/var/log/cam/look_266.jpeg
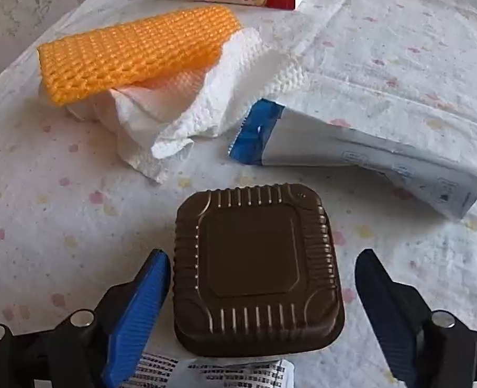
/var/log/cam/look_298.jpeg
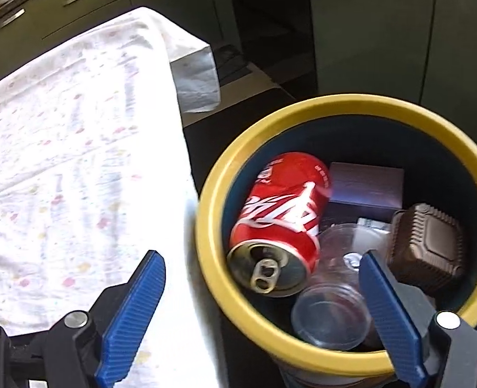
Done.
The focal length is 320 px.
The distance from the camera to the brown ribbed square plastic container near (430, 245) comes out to 20.2 centimetres.
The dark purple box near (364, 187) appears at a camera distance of 28.3 centimetres.
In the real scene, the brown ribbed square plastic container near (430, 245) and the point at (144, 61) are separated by 31.2 centimetres, point to point.
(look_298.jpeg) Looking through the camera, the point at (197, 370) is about 14.2 centimetres away.
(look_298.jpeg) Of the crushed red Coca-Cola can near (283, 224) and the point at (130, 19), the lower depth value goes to the crushed red Coca-Cola can near (283, 224).
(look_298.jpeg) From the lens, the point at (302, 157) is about 26.0 centimetres away.
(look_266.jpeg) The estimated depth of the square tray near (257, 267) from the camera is 10.9 centimetres.
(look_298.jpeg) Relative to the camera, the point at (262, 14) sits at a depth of 102.9 centimetres.
